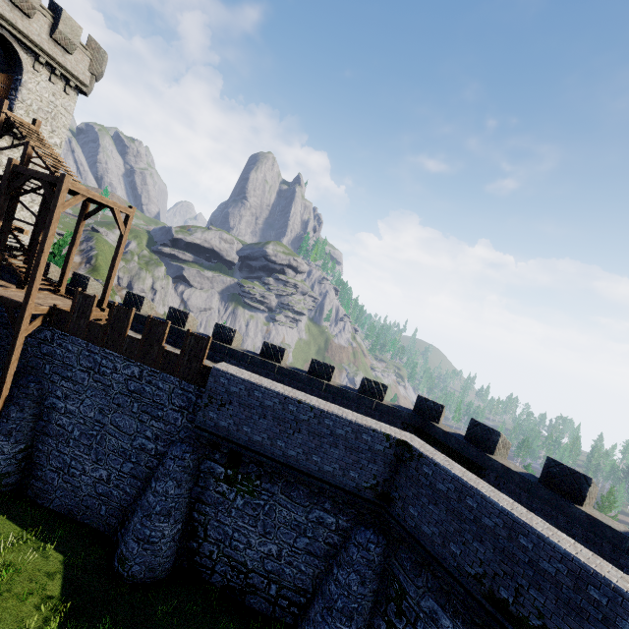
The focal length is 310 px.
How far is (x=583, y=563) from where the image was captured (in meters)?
7.29

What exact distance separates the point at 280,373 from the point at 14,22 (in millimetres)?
24712

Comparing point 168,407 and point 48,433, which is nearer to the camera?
point 168,407

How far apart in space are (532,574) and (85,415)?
17.5 metres

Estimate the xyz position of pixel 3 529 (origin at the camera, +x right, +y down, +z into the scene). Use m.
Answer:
(-12.26, 8.47, 12.40)

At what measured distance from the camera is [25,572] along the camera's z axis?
11.2 meters

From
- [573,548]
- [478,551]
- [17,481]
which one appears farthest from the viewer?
[17,481]

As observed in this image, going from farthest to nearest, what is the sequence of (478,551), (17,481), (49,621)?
(17,481)
(49,621)
(478,551)

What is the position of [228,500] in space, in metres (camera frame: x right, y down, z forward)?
(-3.64, 7.89, 13.32)

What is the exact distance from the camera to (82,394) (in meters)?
14.7

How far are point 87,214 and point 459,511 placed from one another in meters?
22.6

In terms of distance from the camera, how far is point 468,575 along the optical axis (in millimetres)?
9023

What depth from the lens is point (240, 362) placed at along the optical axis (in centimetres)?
1705

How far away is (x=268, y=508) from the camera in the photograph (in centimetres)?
1300

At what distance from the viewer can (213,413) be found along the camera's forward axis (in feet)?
42.7

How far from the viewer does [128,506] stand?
14094mm

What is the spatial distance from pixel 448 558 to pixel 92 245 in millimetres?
88604

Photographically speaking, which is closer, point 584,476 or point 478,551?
point 478,551

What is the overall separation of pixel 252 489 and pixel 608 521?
41.0 ft

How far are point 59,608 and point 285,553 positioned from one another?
7.74 meters

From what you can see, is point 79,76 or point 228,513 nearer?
point 228,513

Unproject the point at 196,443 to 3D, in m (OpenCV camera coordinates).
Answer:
(-5.14, 5.61, 13.64)

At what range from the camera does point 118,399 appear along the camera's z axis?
1433 centimetres
